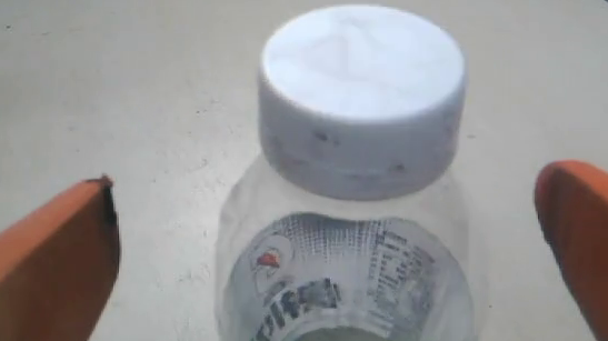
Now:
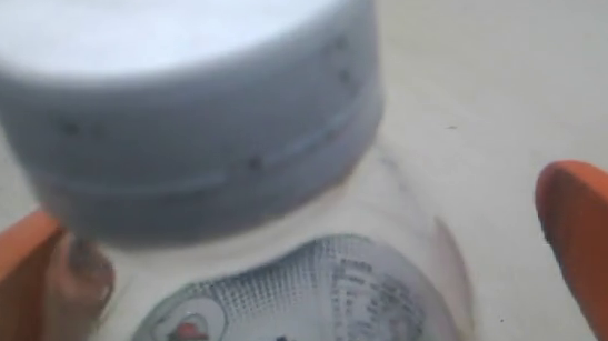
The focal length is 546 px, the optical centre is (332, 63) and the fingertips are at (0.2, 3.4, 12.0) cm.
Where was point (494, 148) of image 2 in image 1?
[502, 158]
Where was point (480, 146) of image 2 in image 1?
[491, 154]
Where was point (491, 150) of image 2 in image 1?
[500, 159]
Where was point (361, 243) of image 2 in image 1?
[409, 224]
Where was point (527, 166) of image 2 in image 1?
[528, 172]
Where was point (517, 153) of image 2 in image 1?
[522, 165]
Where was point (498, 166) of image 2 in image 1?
[504, 174]
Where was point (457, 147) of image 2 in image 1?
[471, 153]
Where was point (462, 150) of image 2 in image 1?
[475, 156]
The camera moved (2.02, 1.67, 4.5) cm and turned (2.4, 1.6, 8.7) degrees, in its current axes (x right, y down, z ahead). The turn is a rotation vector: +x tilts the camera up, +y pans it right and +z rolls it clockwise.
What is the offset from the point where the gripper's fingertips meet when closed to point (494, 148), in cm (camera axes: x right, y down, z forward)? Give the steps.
Same point in image 1: (502, 158)
Lens distortion: small
Without the rotation = (502, 158) rotated by (-2.4, -1.6, -8.7) degrees = (501, 155)
Parallax in x = 501 - 494 = 7 px, too small to triangulate
Estimated depth ≈ 35.0 cm
Right of the camera = (x - centre x) × depth / focal length = (494 - 332) × 35.0 / 546 = 10.4 cm
Down from the camera = (y - centre y) × depth / focal length = (148 - 63) × 35.0 / 546 = 5.4 cm
Offset = (right, down, depth) - fingertips = (10.4, 5.4, 35.0) - (0.2, 3.4, 12.0) = (10.2, 2.0, 23.0) cm
Between the fingers? no
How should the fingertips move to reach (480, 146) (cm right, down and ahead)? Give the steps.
Same point in image 1: (491, 154)
Lens distortion: small
Without the rotation = (491, 154) rotated by (-2.4, -1.6, -8.7) degrees = (489, 153)
Parallax in x = 489 - 480 = 9 px, too small to triangulate
Estimated depth ≈ 35.3 cm
Right of the camera = (x - centre x) × depth / focal length = (480 - 332) × 35.3 / 546 = 9.6 cm
Down from the camera = (y - centre y) × depth / focal length = (146 - 63) × 35.3 / 546 = 5.4 cm
Offset = (right, down, depth) - fingertips = (9.6, 5.4, 35.3) - (0.2, 3.4, 12.0) = (9.4, 2.0, 23.3) cm
Between the fingers? no
